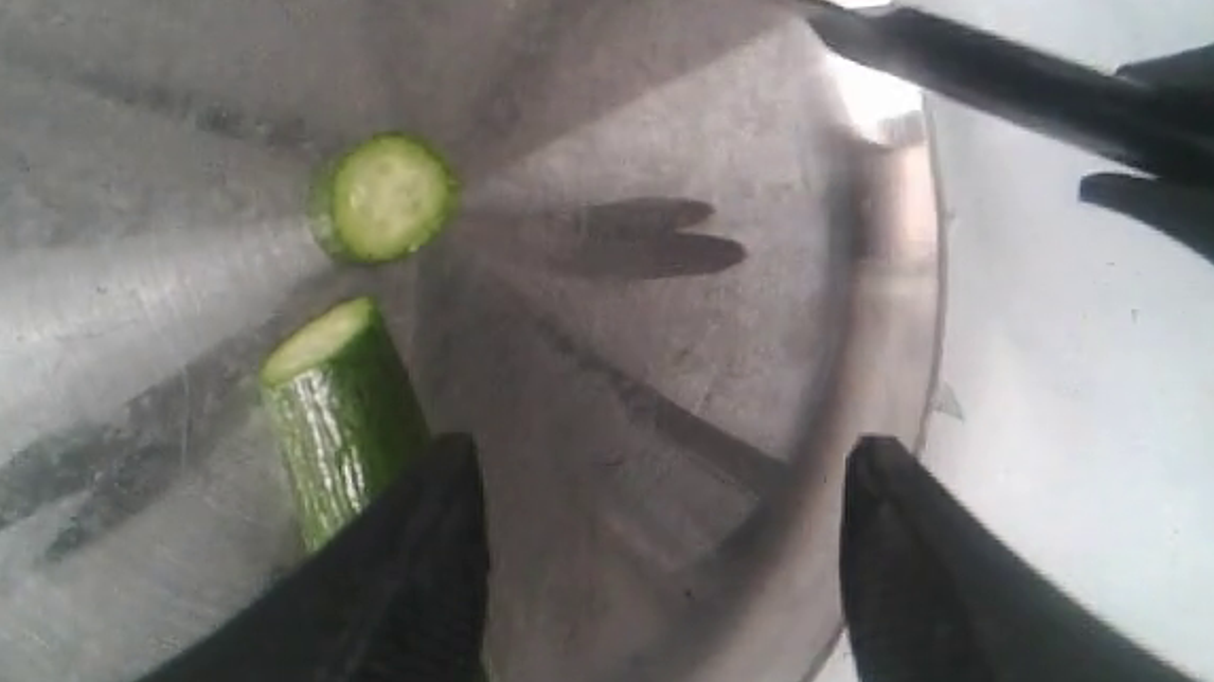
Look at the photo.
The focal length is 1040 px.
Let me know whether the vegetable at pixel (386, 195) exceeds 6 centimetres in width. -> no
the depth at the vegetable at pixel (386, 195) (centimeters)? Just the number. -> 19.0
